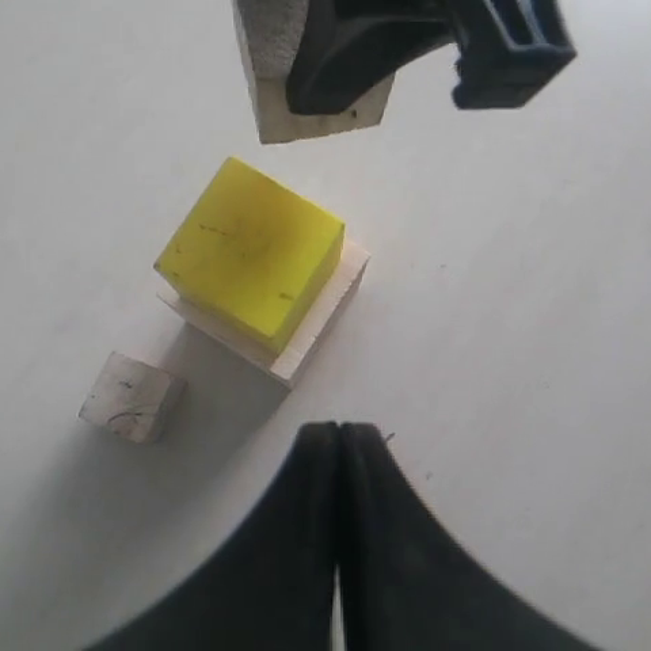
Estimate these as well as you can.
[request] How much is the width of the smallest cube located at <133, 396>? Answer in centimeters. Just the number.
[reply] 4
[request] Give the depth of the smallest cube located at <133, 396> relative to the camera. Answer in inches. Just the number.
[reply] 14
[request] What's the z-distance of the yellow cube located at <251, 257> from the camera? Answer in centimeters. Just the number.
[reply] 28
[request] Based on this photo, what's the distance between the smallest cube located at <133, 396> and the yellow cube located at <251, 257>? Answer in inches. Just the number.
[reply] 5
